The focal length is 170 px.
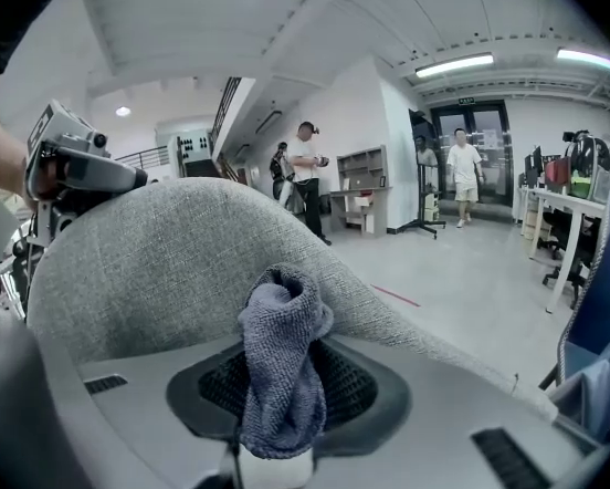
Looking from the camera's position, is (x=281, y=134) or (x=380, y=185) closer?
(x=380, y=185)

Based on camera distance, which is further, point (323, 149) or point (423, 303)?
point (323, 149)

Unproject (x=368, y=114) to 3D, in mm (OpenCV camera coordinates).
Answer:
(1028, -2037, 2224)

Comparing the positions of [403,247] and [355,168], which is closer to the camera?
[403,247]

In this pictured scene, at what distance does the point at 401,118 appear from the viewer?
2.28 meters

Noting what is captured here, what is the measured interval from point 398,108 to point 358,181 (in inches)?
57.13

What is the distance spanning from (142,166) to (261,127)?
6007 mm

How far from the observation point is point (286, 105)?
11.006ft

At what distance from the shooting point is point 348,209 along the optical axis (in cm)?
313.2

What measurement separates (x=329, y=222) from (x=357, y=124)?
1800mm

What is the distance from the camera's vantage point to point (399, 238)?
2411 mm

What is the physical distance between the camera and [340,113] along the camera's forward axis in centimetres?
257.6

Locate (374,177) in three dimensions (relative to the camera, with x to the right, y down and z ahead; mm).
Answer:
(1093, -1050, 2485)

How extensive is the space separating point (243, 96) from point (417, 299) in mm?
3927

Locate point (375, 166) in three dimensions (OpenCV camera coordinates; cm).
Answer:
(109.7, -120.5, 241.2)

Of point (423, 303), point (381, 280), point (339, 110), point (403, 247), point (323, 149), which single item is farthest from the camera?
point (323, 149)

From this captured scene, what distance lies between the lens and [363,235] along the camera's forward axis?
8.861ft

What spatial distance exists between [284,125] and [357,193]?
9.705ft

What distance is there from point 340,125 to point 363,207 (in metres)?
1.59

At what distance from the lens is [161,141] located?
19.337 feet

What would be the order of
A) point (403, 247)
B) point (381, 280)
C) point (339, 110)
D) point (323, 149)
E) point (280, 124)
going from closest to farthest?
point (381, 280), point (403, 247), point (339, 110), point (323, 149), point (280, 124)

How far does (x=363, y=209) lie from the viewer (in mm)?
2531

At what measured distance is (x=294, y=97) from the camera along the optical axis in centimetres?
307.9
